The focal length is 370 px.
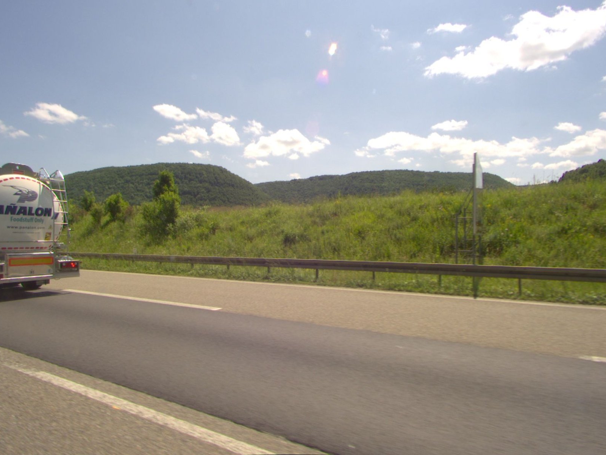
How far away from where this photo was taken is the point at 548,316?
758 cm

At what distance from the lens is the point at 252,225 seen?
2091cm

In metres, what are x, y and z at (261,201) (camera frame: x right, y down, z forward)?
(-2.47, -1.46, 21.93)

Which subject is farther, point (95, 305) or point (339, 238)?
point (339, 238)

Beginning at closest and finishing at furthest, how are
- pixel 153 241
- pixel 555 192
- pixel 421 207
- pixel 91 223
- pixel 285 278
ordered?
1. pixel 285 278
2. pixel 555 192
3. pixel 421 207
4. pixel 153 241
5. pixel 91 223

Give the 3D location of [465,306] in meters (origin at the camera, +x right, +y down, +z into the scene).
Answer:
(3.62, 1.71, 8.45)

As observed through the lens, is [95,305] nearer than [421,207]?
Yes

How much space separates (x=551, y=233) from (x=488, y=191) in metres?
4.54

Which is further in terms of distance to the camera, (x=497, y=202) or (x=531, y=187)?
(x=531, y=187)

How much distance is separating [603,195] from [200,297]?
1502cm

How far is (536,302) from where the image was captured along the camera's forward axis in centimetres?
930

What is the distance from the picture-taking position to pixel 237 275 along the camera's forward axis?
45.8 ft

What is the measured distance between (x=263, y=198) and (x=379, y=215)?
25.1ft

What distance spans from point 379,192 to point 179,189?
1002 inches

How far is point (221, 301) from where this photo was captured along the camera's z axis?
881 cm

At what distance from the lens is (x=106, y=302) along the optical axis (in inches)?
336

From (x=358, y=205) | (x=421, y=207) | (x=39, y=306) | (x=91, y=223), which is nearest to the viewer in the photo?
(x=39, y=306)

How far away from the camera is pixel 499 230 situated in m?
14.4

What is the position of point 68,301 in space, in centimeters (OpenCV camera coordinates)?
(-567, 172, 873)

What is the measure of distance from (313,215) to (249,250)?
13.2ft

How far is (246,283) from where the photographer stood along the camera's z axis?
41.5 ft

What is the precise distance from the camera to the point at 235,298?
929 cm

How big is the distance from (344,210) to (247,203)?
5.84 meters
